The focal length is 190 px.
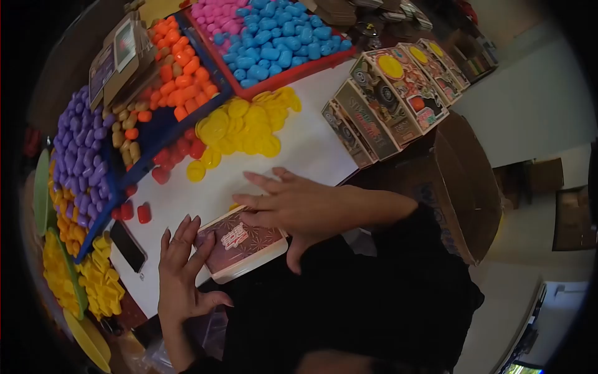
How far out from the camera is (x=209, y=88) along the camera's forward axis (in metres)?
0.38

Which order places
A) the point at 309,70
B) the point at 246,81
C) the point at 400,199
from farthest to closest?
the point at 309,70
the point at 246,81
the point at 400,199

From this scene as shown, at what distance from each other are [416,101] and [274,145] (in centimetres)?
32.3

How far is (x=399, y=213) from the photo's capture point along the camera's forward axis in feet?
0.86

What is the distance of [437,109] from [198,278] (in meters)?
0.65

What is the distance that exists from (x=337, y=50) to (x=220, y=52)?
34.1 cm

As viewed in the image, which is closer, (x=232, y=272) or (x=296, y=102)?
(x=232, y=272)

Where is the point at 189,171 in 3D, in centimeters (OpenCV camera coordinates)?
(-29.0, -3.4, 38.7)

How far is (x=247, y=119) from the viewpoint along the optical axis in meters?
0.41

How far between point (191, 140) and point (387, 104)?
0.42 meters

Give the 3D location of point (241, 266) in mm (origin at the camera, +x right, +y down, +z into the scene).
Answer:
(-96, 108, 232)

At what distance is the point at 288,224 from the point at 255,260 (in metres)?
0.09

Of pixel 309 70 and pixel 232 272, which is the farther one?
pixel 309 70

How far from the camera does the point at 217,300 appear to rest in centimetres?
18.4

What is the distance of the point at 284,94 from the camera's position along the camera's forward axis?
1.488 feet

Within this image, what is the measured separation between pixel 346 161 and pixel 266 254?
320mm

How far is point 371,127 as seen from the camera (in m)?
0.37

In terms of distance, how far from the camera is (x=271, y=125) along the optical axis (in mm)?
428

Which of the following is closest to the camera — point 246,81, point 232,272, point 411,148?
point 232,272

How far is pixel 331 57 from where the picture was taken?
43.5cm

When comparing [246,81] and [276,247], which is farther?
[246,81]

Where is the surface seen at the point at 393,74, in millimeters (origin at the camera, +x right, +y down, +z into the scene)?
(145, -199, 278)

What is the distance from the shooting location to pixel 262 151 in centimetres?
42.5
